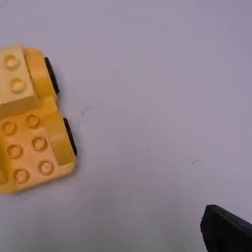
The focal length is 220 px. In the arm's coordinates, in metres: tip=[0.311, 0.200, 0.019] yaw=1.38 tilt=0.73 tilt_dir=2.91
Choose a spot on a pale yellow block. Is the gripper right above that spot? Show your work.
Pale yellow block: pixel (5, 80)
Spot straight below the gripper: (95, 212)
Error right in the image ≈ -0.054 m
Error up in the image ≈ 0.077 m
Image right, in the arm's axes = (cos(yaw), sin(yaw)) = (cos(1.38), sin(1.38)) = (0.190, 0.982)
Image up, in the arm's axes = (-sin(yaw), cos(yaw)) = (-0.982, 0.190)
Move = error right × image right + error up × image up = -0.054 × (0.190, 0.982) + 0.077 × (-0.982, 0.190) = (-0.086, -0.038) m
New position = tip + move = (0.311, 0.200) + (-0.086, -0.038) = (0.225, 0.162) m
Distance to move = √((-0.086)² + (-0.038)²) = 0.094 m
Lined up (within 0.02 m)? 0.094 ≥ 0.02, so no
